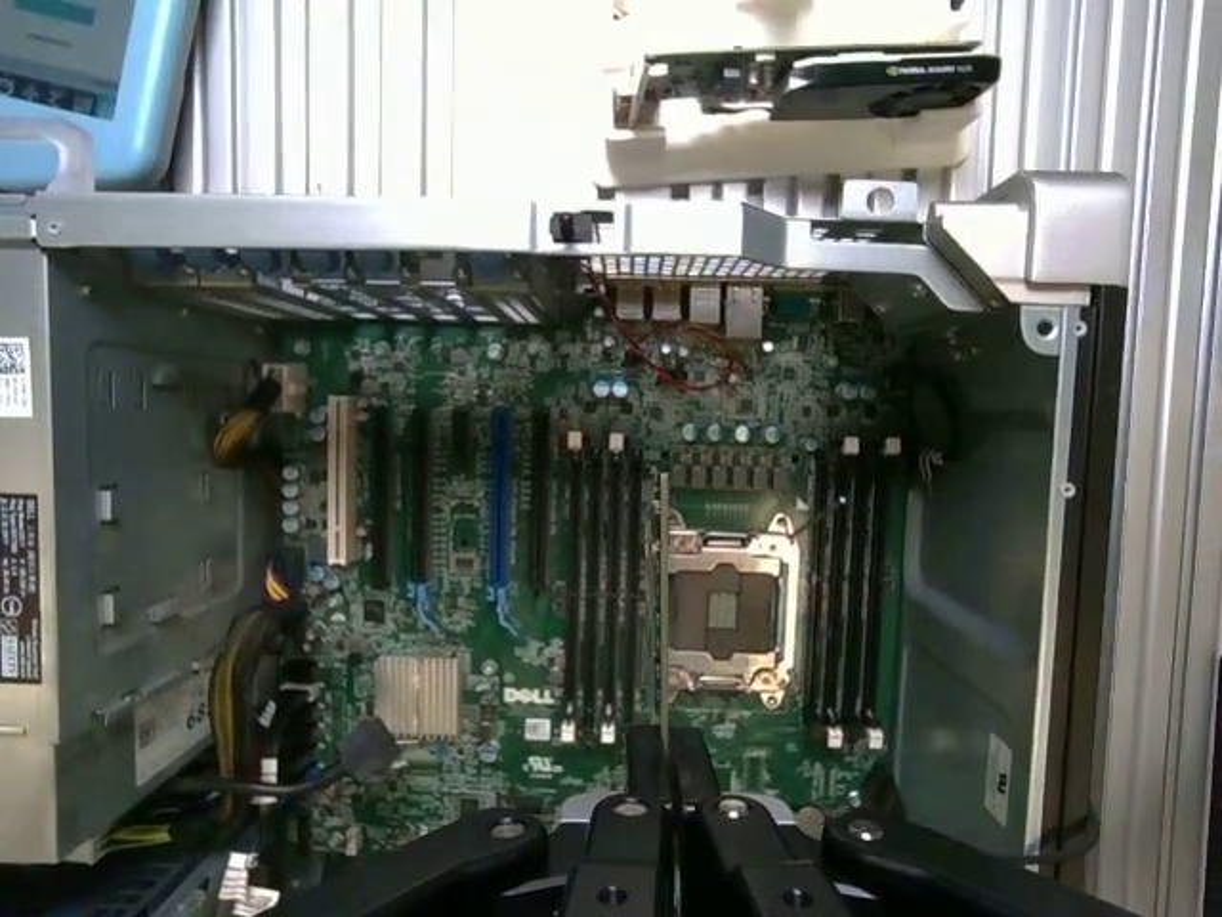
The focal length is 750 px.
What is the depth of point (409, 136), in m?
0.397
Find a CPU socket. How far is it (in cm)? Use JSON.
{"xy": [736, 581], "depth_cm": 38.8}
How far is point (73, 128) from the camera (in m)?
0.269
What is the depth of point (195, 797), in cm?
33.3
